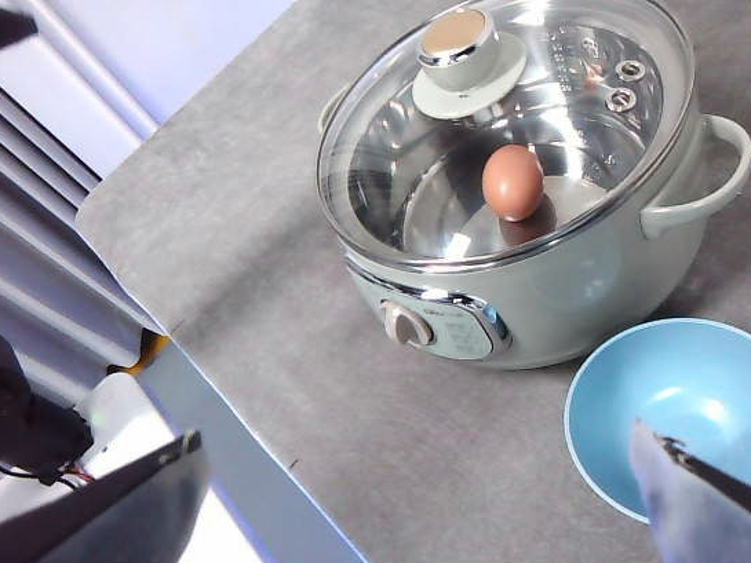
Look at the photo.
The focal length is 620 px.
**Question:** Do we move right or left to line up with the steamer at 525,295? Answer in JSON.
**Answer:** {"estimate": "right"}

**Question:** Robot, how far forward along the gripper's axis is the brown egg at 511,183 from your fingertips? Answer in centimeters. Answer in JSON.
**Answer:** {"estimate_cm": 30.8}

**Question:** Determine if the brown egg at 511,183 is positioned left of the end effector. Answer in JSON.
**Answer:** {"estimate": false}

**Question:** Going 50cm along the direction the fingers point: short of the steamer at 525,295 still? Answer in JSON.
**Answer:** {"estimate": false}

